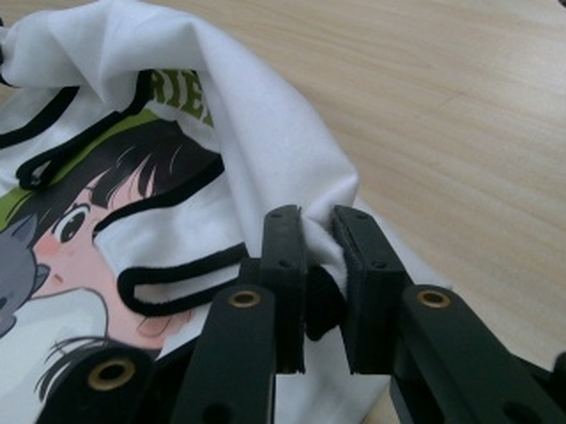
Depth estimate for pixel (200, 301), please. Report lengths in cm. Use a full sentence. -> The range from the camera to pixel (200, 301) is 16.0 cm.
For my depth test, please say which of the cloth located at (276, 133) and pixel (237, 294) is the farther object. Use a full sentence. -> Of the cloth located at (276, 133) and pixel (237, 294), the one sitting further away is the cloth located at (276, 133).
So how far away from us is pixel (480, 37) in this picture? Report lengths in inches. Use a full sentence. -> In this image, the depth of pixel (480, 37) is roughly 8.2 in.
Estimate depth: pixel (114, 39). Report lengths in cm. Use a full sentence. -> Looking through the camera, pixel (114, 39) is about 19.9 cm away.
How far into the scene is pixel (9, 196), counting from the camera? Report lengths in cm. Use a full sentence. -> The depth of pixel (9, 196) is 22.8 cm.
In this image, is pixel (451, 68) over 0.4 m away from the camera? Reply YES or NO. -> NO
